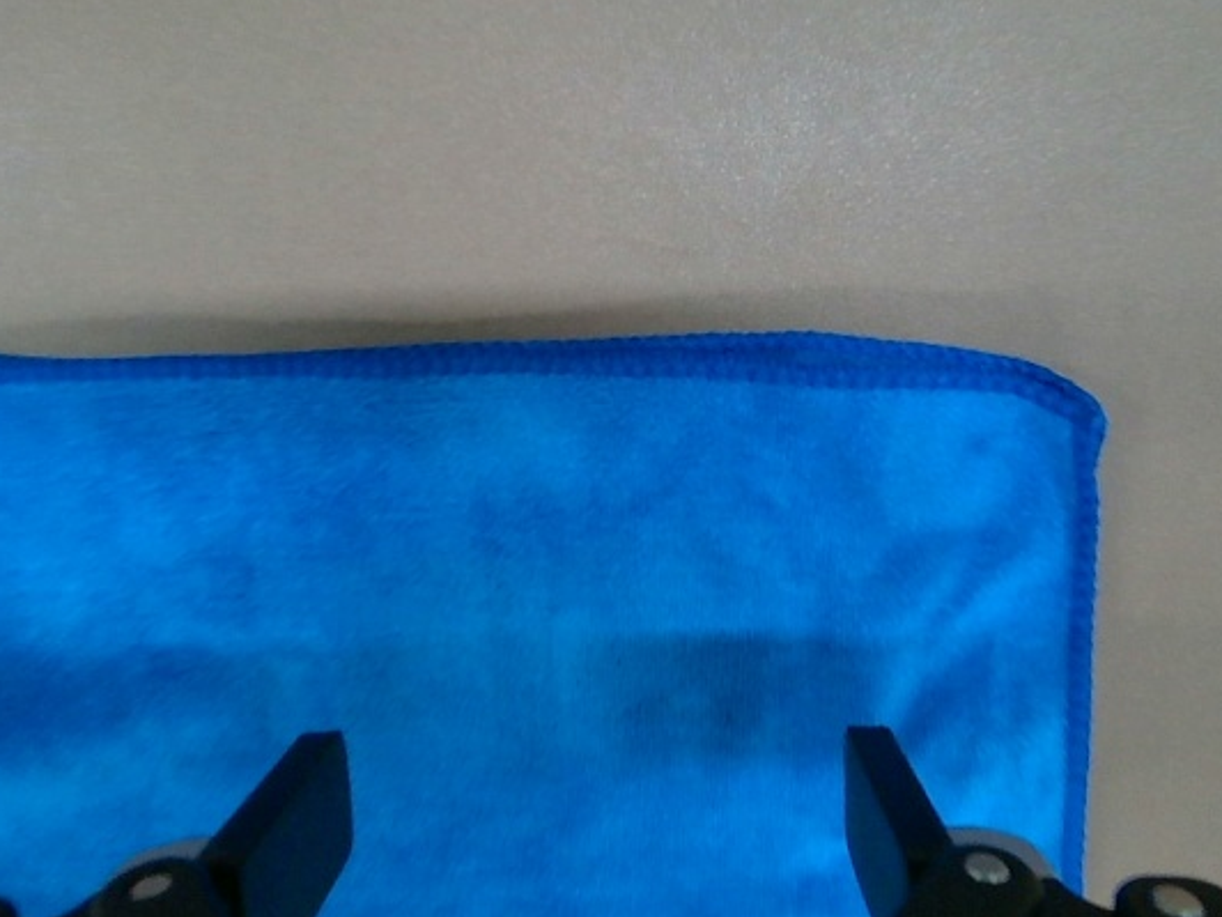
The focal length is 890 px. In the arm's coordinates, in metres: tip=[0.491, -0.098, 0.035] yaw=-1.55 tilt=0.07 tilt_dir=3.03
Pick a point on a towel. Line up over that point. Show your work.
Towel: pixel (513, 610)
Where the gripper would land: (603, 693)
Offset right in the image: about -0.018 m
Offset up in the image: about 0.018 m
Image right, in the arm's axes = (cos(yaw), sin(yaw)) = (cos(-1.55), sin(-1.55)) = (0.021, -1.000)
Image up, in the arm's axes = (-sin(yaw), cos(yaw)) = (1.000, 0.021)
Move = offset right * image right + offset up * image up = -0.018 * (0.021, -1.000) + 0.018 * (1.000, 0.021) = (0.018, 0.018) m
New position = tip + move = (0.491, -0.098) + (0.018, 0.018) = (0.509, -0.080) m
Distance to move = sqrt(0.018^2 + 0.018^2) = 0.025 m
Lined up before moving (within 0.02 m)? 0.025 >= 0.02, so no
